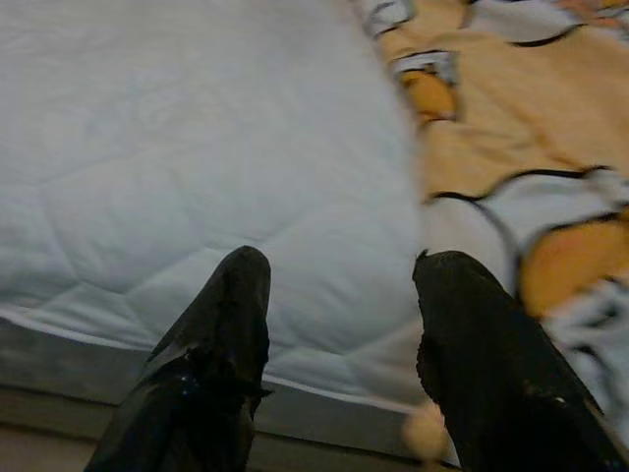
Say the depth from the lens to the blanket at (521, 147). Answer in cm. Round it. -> 32
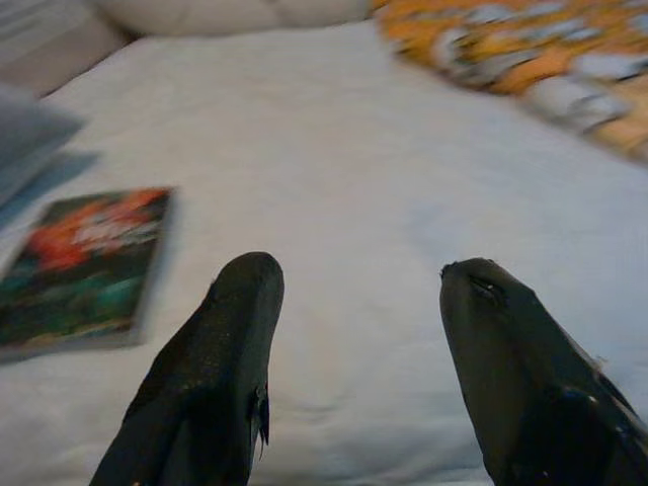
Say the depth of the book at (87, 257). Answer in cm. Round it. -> 40
